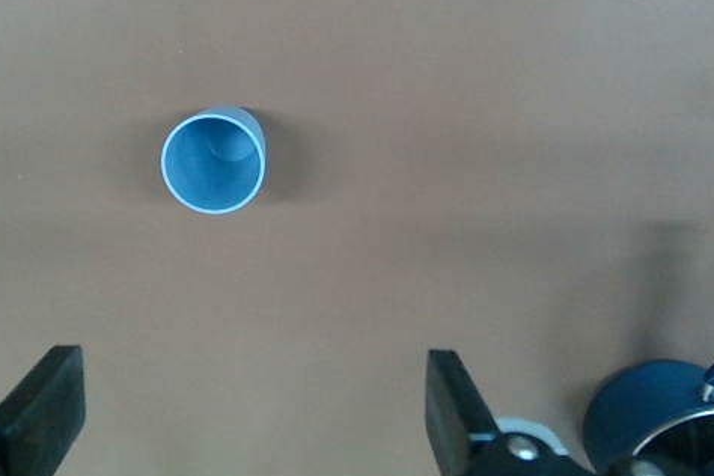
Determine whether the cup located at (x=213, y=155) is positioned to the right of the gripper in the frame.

no

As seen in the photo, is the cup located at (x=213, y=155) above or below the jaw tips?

above

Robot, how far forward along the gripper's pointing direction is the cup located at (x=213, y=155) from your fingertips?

0.375 meters

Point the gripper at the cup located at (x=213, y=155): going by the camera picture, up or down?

up

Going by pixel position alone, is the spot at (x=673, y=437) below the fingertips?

yes

